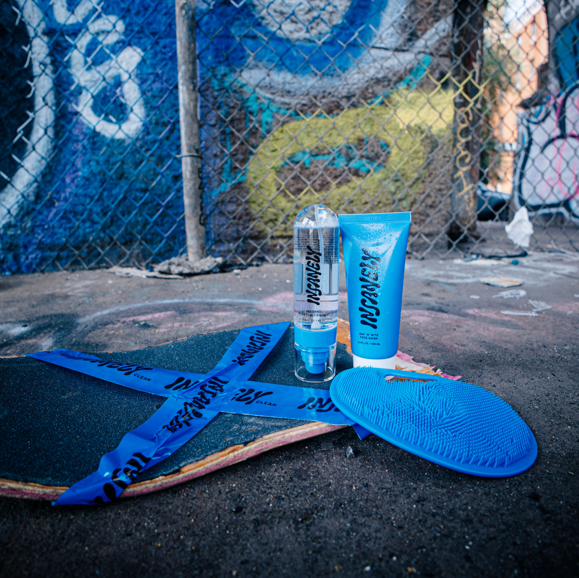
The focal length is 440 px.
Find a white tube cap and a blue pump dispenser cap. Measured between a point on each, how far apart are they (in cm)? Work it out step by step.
White tube cap: at (375, 362), depth ≈ 39.1 cm
Blue pump dispenser cap: at (314, 347), depth ≈ 39.4 cm
Offset across the image ≈ 5.6 cm
Depth offset = 39.4 - 39.1 = 0.3 cm
Distance = sqrt(offset across the image^2 + depth offset^2) = sqrt(5.6^2 + 0.3^2) = 5.6 cm
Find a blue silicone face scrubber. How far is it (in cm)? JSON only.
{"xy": [438, 419], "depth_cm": 31.1}
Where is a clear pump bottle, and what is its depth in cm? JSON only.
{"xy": [316, 293], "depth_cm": 38.6}
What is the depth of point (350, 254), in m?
0.387
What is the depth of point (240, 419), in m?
0.343
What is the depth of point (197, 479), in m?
0.294
